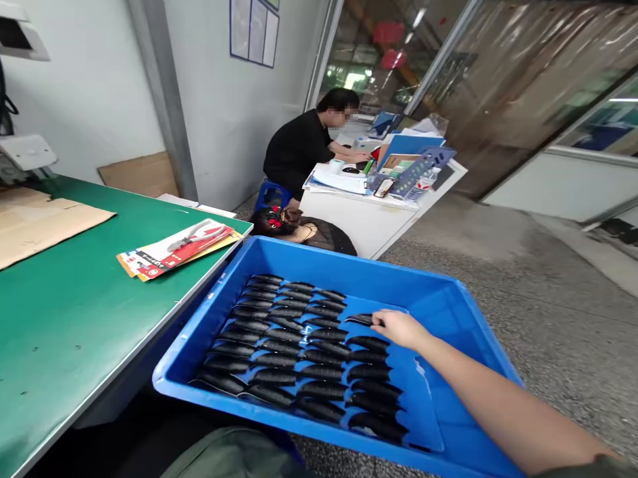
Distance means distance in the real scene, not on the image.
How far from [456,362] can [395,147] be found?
111.7 cm

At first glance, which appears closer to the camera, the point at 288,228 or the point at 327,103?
the point at 288,228

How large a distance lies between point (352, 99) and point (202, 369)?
187.1 cm

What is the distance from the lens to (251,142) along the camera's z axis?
5.947 feet

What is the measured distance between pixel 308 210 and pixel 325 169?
345mm

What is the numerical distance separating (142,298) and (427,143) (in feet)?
4.468

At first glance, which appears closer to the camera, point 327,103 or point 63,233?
point 63,233

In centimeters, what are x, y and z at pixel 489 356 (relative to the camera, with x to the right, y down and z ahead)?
(30.5, 28.8, 47.4)

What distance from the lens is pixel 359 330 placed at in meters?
0.598

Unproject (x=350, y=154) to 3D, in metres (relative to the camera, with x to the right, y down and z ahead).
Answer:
(0.223, -0.889, 1.750)

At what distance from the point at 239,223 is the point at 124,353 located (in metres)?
0.371

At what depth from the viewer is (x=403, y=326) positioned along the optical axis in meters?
0.494

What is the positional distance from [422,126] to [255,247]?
1224 millimetres

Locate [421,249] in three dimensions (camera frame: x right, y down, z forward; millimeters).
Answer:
(965, 132, 2354)

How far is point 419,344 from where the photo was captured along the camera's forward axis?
452mm

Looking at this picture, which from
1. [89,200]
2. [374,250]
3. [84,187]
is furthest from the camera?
[374,250]

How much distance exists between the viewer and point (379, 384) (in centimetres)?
51.5

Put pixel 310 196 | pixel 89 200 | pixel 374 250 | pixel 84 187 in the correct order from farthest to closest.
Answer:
pixel 374 250
pixel 310 196
pixel 84 187
pixel 89 200

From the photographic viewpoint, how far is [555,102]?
9.410ft

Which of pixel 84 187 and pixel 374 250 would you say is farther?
pixel 374 250

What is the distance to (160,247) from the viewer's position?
13.29 inches

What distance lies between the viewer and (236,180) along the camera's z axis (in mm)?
1830

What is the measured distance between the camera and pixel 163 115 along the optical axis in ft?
2.458
